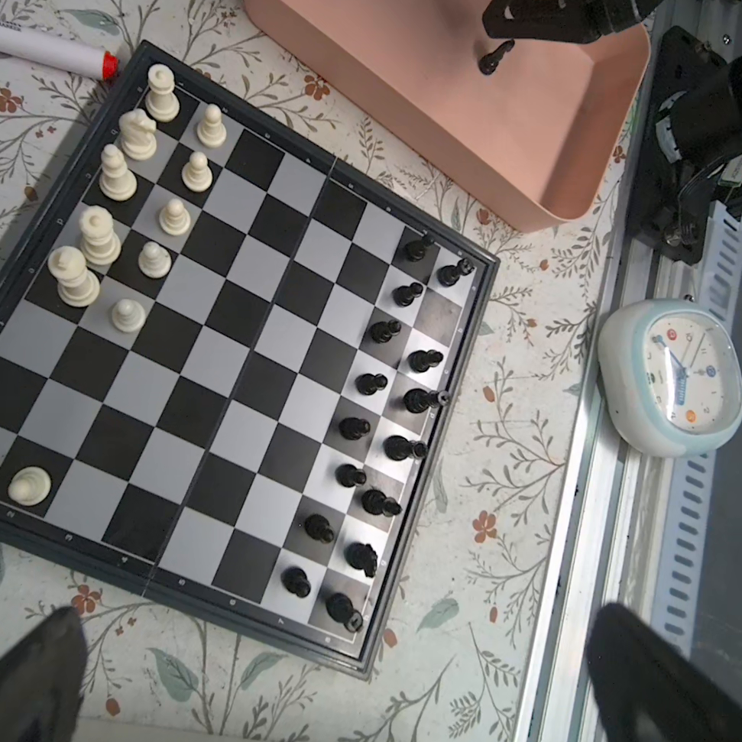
Q1. If a tool sits on the right side of the black chessman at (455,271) in the camera's view and pushes it sideways, will the black chessman move away from the gripper?
A1. no

Q2. Which word wrongly describes where the black chessman is relative to the clock, left or right?
A2. right

Q3. If the gripper needs to reach the clock, does it go right or left from the camera's viewpoint?
A3. right

